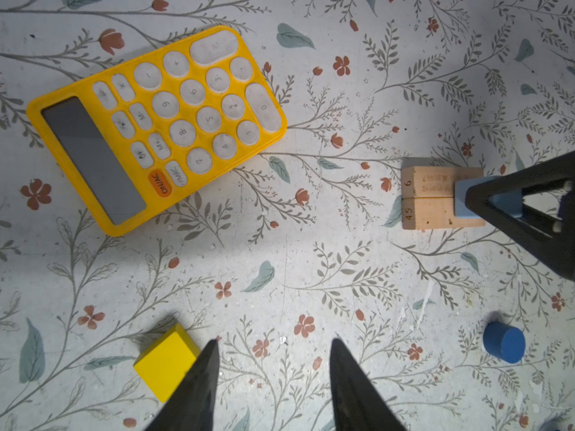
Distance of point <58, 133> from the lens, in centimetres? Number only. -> 13.3
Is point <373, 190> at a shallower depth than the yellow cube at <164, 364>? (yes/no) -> No.
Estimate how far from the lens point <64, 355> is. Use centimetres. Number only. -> 14.3
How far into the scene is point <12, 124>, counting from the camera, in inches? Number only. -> 5.5
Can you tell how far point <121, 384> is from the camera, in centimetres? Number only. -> 15.1
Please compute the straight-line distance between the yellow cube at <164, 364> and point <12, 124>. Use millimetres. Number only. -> 167
